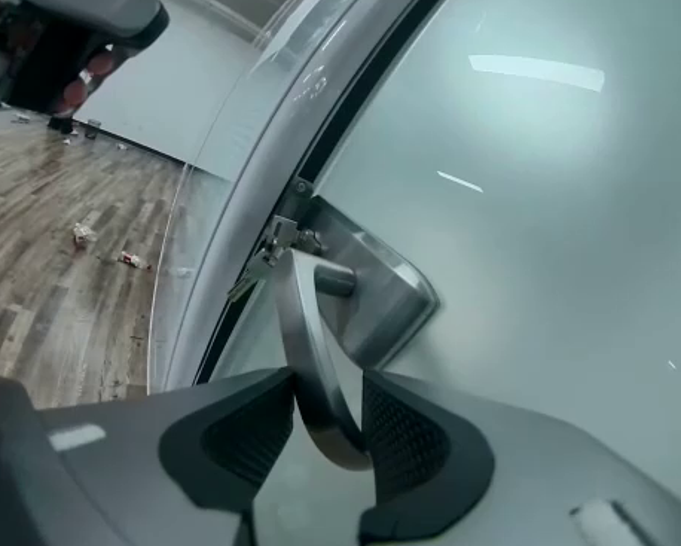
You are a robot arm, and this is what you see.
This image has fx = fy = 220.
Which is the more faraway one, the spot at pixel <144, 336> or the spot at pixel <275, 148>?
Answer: The spot at pixel <144, 336>
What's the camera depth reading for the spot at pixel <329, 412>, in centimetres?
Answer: 9.1 centimetres
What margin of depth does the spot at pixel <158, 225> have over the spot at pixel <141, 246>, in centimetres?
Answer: 32.8 centimetres
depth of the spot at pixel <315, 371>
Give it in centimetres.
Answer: 9.7 centimetres
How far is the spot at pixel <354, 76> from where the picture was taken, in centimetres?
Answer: 16.7 centimetres
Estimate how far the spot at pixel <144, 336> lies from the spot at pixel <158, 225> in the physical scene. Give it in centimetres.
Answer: 142.6 centimetres
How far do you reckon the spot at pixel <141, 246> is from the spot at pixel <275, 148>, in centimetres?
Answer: 210.5 centimetres
